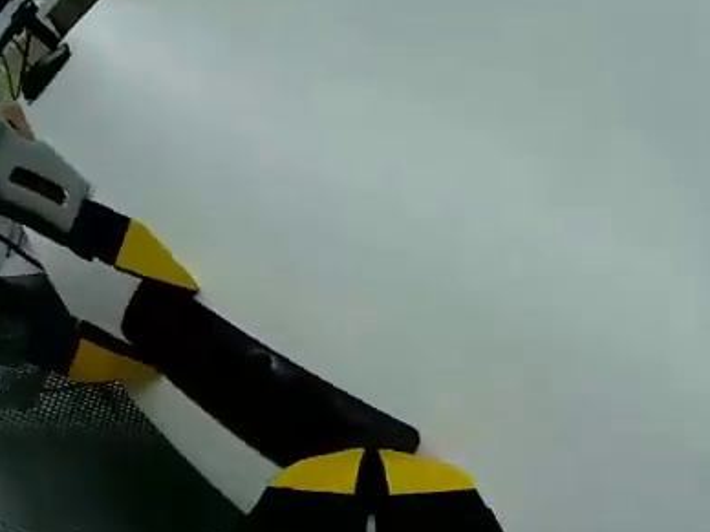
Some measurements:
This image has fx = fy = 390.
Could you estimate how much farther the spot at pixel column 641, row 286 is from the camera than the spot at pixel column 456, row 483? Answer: ~4.1 centimetres
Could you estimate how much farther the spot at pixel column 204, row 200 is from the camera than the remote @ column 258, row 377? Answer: ~4.9 centimetres
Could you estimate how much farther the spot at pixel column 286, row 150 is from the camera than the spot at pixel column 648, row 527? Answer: ~9.7 centimetres
